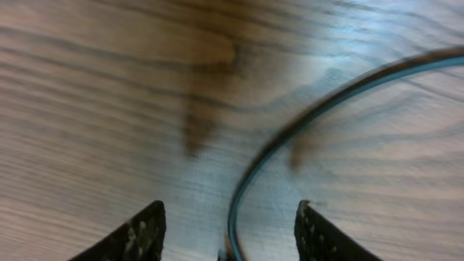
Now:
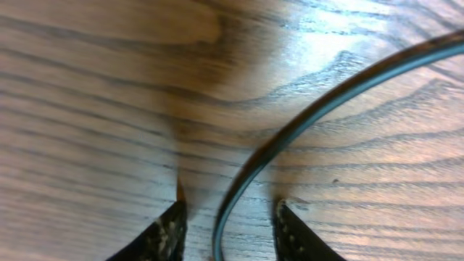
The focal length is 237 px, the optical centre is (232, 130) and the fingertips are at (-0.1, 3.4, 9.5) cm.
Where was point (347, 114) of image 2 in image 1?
[337, 118]
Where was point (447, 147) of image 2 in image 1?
[426, 147]
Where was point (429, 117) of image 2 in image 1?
[408, 121]
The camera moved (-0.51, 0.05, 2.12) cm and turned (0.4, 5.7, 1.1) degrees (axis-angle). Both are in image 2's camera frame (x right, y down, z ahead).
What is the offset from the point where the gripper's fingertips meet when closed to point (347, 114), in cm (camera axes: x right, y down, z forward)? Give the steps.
Match in image 1: (337, 118)
Lens distortion: small
Corrected for the turn = (337, 118) rotated by (-0.4, -5.7, -1.1) degrees = (310, 118)
Parallax in x = 310 - 347 = -37 px
Pixels from centre = 310 - 232 = 78 px
Depth = (focal length · move right - pixels from centre · move ahead) / parallax = (237 · (-0.51) - 78 · 2.12) / (-37) = (-120.87 - 165.36) / (-37) = -286.23 / (-37) = 7.7 cm
Right of the camera = (x - centre x) · depth / focal length = (347 - 232) · 7.7 / 237 = 3.7 cm
Down from the camera = (y - centre y) · depth / focal length = (114 - 130) · 7.7 / 237 = -0.5 cm
Offset = (right, down, depth) - fingertips = (3.7, -0.5, 7.7) - (-0.1, 3.4, 9.5) = (3.8, -3.9, -1.8) cm
Would the fingertips close on that exact spot? no
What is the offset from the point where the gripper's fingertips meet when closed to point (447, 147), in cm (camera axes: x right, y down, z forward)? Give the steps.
Match in image 1: (426, 147)
Lens distortion: small
Corrected for the turn = (426, 147) rotated by (-0.4, -5.7, -1.1) degrees = (390, 144)
Parallax in x = 390 - 447 = -57 px
Pixels from centre = 390 - 232 = 158 px
Depth = (focal length · move right - pixels from centre · move ahead) / parallax = (237 · (-0.51) - 158 · 2.12) / (-57) = (-120.87 - 334.96) / (-57) = -455.83 / (-57) = 8.0 cm
Right of the camera = (x - centre x) · depth / focal length = (447 - 232) · 8.0 / 237 = 7.3 cm
Down from the camera = (y - centre y) · depth / focal length = (147 - 130) · 8.0 / 237 = 0.6 cm
Offset = (right, down, depth) - fingertips = (7.3, 0.6, 8.0) - (-0.1, 3.4, 9.5) = (7.4, -2.8, -1.5) cm
Would the fingertips close on that exact spot? no
